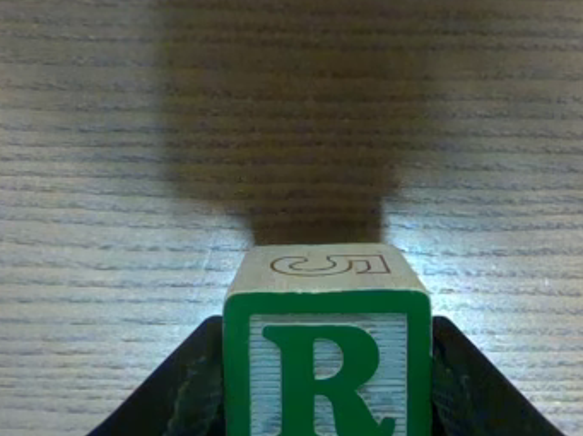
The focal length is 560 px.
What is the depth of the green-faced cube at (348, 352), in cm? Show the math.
True size ≈ 2.9 cm
Edges: (224, 352), (429, 352)
Size in pixels = 429 - 224 = 205 px
Depth = focal length * true size / size in pixels = 560 * 2.9 / 205 = 7.9 cm
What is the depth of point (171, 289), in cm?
12.3
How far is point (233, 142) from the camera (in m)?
0.115
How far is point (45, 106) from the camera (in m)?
0.112
